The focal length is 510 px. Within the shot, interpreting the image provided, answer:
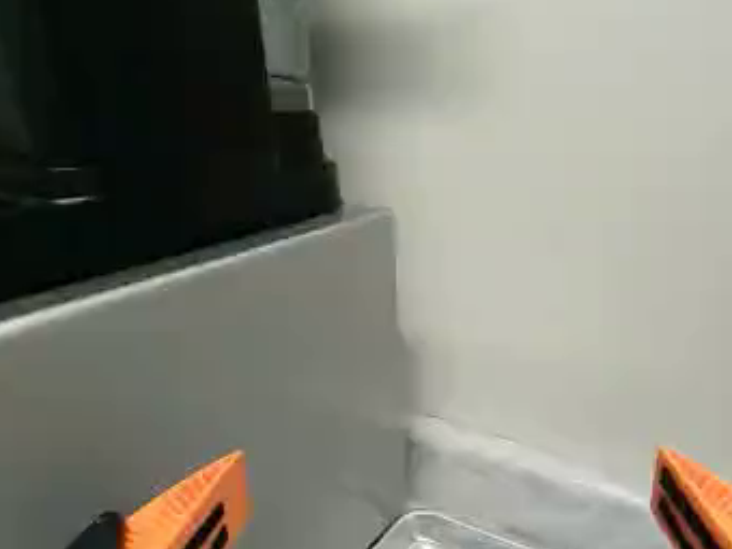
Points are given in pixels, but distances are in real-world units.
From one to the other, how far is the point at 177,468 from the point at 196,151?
6.65 inches

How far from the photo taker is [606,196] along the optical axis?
0.37m

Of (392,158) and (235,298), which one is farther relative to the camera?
(392,158)

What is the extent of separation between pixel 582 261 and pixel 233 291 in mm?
262

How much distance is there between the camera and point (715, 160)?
323mm

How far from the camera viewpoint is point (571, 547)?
425mm

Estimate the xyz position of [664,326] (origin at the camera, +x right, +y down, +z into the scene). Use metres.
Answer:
(0.228, 0.038, 0.365)

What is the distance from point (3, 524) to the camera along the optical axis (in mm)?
215

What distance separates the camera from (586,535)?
16.34 inches

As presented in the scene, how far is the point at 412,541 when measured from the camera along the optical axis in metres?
0.48

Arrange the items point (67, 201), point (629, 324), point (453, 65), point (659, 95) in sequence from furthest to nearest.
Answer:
point (453, 65), point (629, 324), point (659, 95), point (67, 201)

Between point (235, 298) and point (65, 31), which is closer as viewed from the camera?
point (65, 31)

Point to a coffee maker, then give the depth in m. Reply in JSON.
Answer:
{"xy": [16, 69], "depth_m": 0.254}

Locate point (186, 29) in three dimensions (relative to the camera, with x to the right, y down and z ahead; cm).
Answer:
(-8.8, -12.1, 29.6)

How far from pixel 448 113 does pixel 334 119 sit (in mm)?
118

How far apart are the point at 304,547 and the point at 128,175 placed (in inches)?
10.79

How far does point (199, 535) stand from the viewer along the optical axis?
146 mm

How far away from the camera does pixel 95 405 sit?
0.24 m
